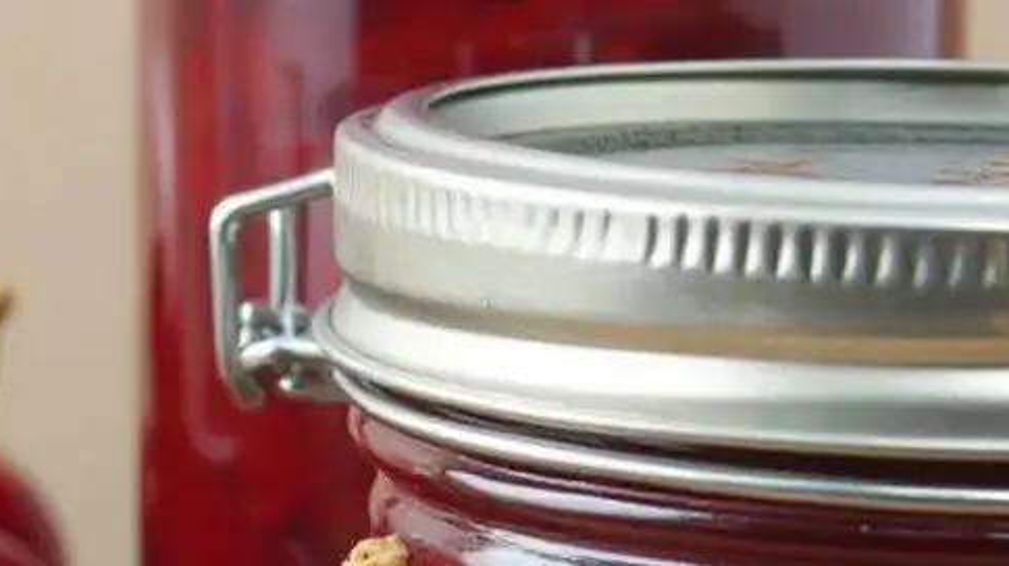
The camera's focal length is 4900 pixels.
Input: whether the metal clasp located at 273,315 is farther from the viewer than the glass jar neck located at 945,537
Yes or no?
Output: yes
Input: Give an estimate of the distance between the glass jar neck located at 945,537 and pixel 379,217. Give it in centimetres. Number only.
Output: 5.1
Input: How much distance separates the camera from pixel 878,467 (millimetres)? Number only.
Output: 323
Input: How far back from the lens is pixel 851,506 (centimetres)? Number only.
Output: 32.3
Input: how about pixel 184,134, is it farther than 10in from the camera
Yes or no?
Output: yes
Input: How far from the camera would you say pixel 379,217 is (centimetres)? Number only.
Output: 35.0
